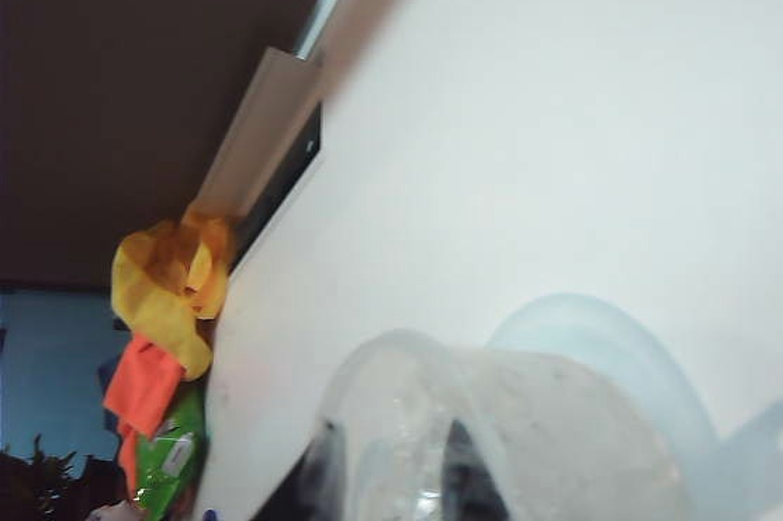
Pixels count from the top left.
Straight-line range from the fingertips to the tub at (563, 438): 11.6 centimeters.
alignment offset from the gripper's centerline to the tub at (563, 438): 4.0 centimeters right and 8.8 centimeters down.
